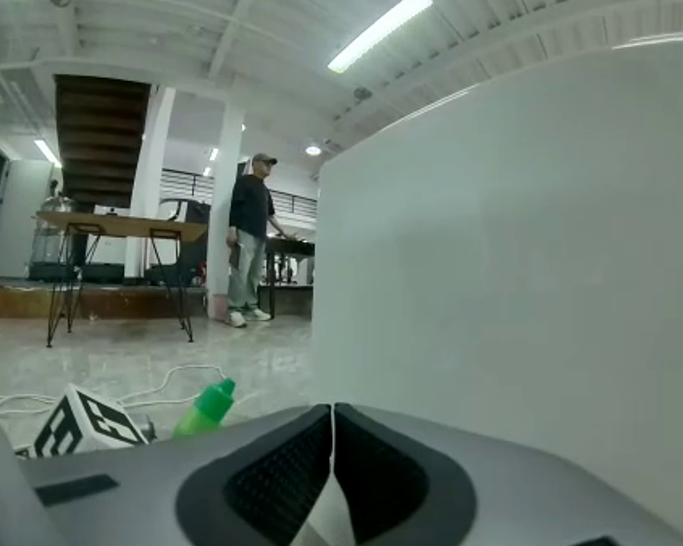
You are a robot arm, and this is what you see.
Operator: Give me the depth of the surface at (191, 301). [meters] Reply in plain English.
Robot: Relative to the camera, the surface at (191, 301) sits at a depth of 2.28m.
Operator: Looking at this photo, what's the depth of the surface at (346, 71) in meters? Reply in plain English.
Robot: The camera sees the surface at (346, 71) at a depth of 2.55m.
Operator: What's the spatial distance between the surface at (133, 104) and the bottle @ (204, 406) in meters? Reply in plain English.
Robot: distance from the surface at (133, 104) to the bottle @ (204, 406) is roughly 4.11m
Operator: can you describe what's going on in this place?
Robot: it's a big indoor space with a white ceiling, strip lights and a shiny pale floor. a man stands near a pillar with a hand on a dark table, and there's a wooden-topped table with thin black legs to the left. a large plain white surface fills much of the right side, with a gripper at the bottom.
Operator: From the camera's point of view, which is nearer: the bottle @ (204, 406) or the surface at (291, 73)? Reply in plain English.
Robot: Of the bottle @ (204, 406) and the surface at (291, 73), nearest the camera position is the bottle @ (204, 406).
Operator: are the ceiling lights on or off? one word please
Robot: on
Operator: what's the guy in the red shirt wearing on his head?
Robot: a cap, but his shirt is dark, not red
